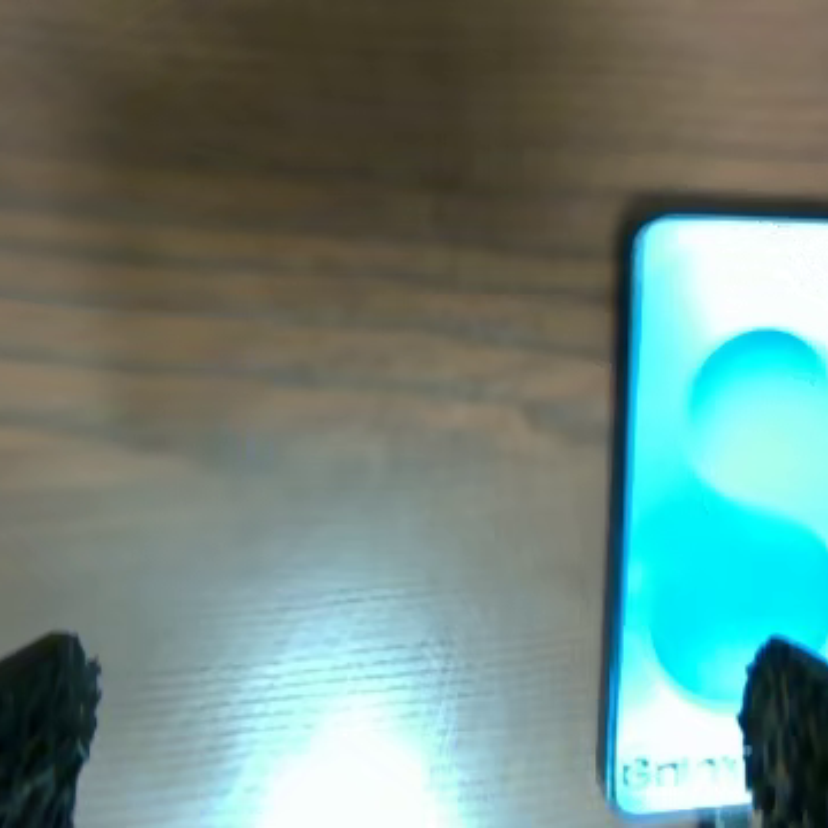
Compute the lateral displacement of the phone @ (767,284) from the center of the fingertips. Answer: 8.5 centimeters right.
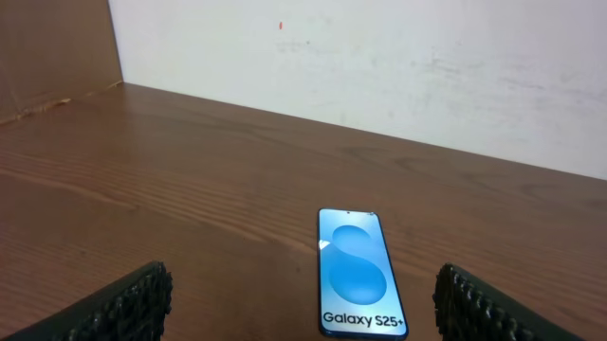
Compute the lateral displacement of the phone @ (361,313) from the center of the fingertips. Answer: 4.9 centimeters right.
